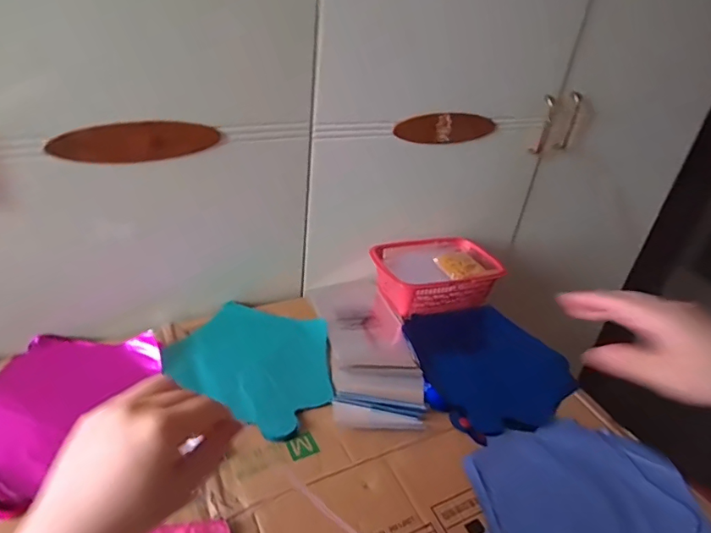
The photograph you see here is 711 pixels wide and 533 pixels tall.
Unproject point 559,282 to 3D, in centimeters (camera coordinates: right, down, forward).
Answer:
(60.3, 4.9, 143.8)

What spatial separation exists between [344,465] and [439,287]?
1.105 feet

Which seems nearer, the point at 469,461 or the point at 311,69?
the point at 469,461

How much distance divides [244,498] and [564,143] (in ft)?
2.769

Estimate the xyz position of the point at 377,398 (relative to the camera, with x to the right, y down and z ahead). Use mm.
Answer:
(28, 173, 636)

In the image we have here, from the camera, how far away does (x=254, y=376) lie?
66.0 centimetres

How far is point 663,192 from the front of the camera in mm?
1472

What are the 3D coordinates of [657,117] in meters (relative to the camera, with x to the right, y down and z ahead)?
(0.823, -0.408, 1.329)

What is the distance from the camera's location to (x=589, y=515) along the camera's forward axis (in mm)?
569

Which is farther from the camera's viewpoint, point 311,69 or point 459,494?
point 311,69

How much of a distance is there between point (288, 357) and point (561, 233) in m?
0.939

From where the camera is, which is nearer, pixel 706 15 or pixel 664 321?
pixel 664 321

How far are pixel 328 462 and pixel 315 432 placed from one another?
1.72 inches

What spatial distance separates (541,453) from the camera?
2.035ft

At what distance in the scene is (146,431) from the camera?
0.263 m

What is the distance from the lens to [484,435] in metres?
0.624

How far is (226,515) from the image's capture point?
1.641ft

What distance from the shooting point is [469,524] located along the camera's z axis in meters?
0.529

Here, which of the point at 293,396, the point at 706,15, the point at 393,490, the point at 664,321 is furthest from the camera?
the point at 706,15

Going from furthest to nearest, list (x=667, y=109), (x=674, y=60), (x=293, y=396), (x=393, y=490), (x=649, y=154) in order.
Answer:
(x=649, y=154), (x=667, y=109), (x=674, y=60), (x=293, y=396), (x=393, y=490)

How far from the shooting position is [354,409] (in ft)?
2.035

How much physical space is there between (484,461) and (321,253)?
0.649 meters

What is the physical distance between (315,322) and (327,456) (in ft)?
0.730
